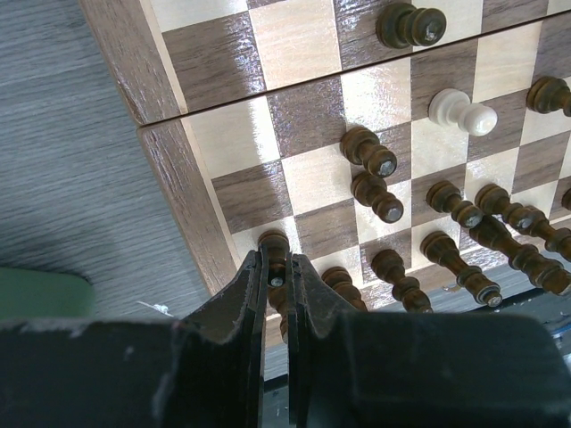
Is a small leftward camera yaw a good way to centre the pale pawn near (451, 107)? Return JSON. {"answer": "no"}
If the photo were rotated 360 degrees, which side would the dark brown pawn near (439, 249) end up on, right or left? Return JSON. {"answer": "right"}
